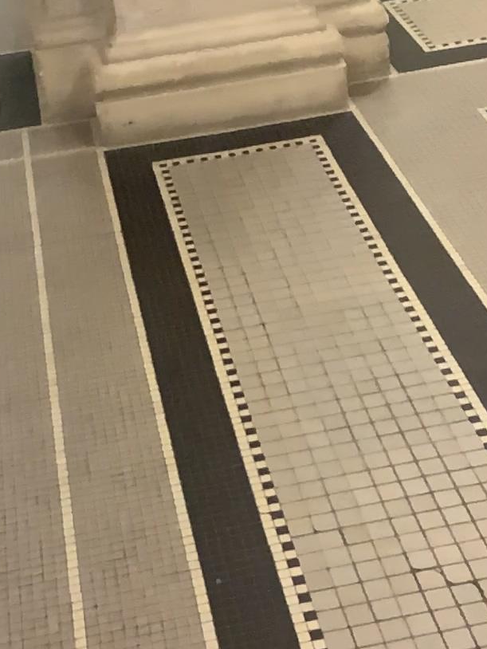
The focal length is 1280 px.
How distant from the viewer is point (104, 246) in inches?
120

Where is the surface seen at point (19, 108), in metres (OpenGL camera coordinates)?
(-0.67, 0.64, -3.78)

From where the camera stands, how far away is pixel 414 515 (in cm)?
218

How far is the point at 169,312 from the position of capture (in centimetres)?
278

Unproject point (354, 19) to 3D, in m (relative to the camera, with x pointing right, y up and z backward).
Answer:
(0.32, 0.87, -3.64)

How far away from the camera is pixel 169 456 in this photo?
7.76ft

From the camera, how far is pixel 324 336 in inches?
104

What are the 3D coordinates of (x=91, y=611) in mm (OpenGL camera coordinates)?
(-245, -463, -2058)

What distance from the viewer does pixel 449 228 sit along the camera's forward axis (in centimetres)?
298

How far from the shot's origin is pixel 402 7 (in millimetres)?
4192

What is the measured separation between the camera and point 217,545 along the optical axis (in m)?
2.15

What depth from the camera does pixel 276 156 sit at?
341 cm
